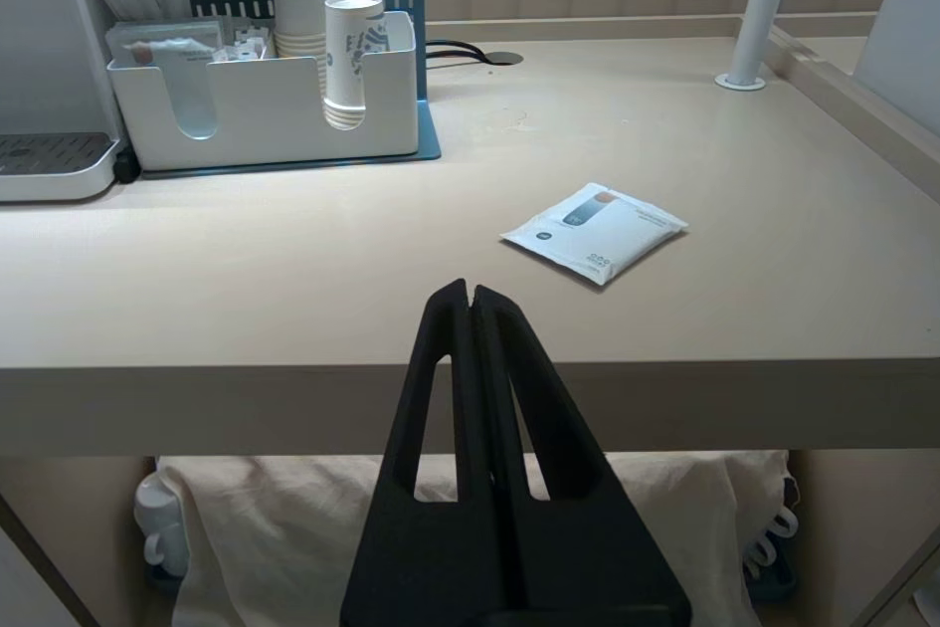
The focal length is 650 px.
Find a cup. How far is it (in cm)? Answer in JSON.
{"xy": [354, 10], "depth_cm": 56.2}
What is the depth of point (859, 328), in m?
0.43
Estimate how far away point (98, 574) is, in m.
0.69
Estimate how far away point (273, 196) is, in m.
0.59
